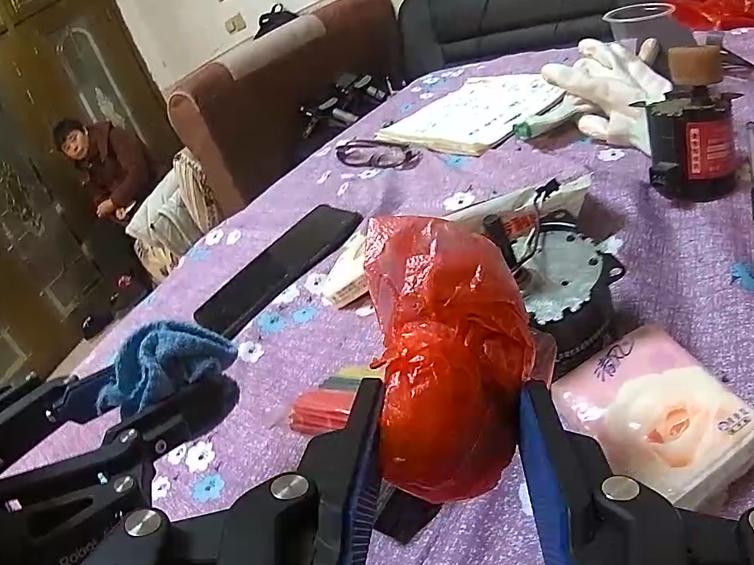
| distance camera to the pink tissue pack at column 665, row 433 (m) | 0.157 |
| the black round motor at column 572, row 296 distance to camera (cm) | 19.4 |
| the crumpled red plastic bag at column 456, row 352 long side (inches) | 2.9 |
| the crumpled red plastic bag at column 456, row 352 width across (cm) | 3.8 |
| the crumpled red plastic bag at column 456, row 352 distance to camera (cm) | 11.0 |
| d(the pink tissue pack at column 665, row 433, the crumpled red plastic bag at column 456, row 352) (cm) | 9.8 |
